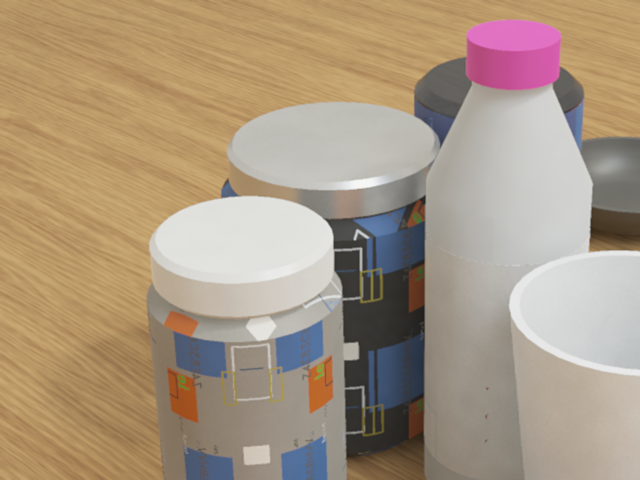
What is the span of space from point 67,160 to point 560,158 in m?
0.407

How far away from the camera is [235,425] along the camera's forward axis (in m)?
0.431

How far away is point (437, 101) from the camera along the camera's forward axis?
1.799 ft

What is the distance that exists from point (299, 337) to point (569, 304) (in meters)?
0.099

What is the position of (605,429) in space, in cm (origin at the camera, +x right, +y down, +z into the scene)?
(8.2, 5.5, 41.7)

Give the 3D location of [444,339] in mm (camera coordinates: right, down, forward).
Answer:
(43, 34, 495)

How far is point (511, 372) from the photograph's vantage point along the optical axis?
1.602 ft

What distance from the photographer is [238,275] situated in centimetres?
41.2

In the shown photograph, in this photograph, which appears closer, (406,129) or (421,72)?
(406,129)

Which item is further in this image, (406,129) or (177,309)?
(406,129)

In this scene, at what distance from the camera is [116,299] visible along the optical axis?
665mm

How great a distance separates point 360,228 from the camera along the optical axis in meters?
0.503

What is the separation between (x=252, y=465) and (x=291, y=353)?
0.129ft

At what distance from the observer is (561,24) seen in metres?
0.991

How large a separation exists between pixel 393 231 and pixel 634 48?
489 millimetres

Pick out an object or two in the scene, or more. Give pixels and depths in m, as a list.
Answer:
- jar (247, 343): 0.418 m

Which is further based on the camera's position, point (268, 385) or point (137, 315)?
point (137, 315)

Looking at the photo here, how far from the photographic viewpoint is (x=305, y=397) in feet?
1.422
